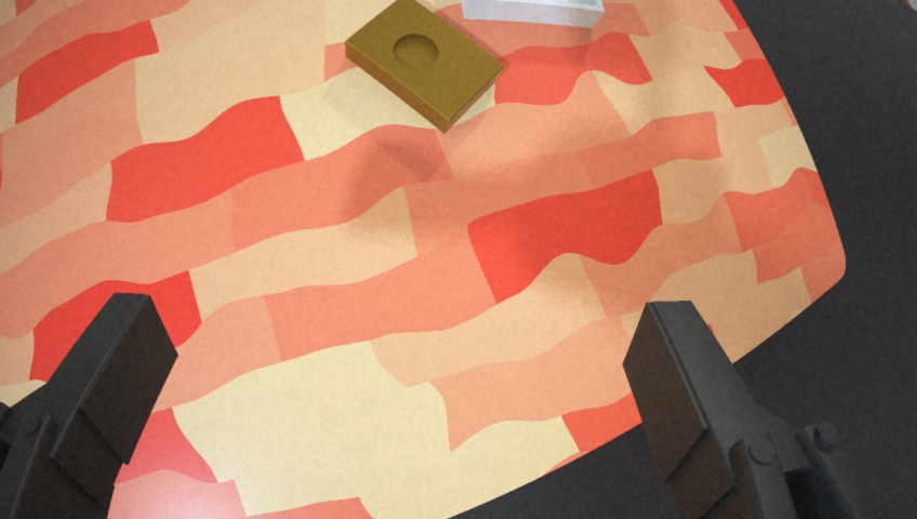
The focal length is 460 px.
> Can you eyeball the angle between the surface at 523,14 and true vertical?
around 0 degrees
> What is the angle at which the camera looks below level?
around 75 degrees
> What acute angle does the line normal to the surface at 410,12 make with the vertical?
around 0 degrees
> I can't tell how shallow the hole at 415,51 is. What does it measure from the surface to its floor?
around 3 mm
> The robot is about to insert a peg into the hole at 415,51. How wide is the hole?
around 22 mm
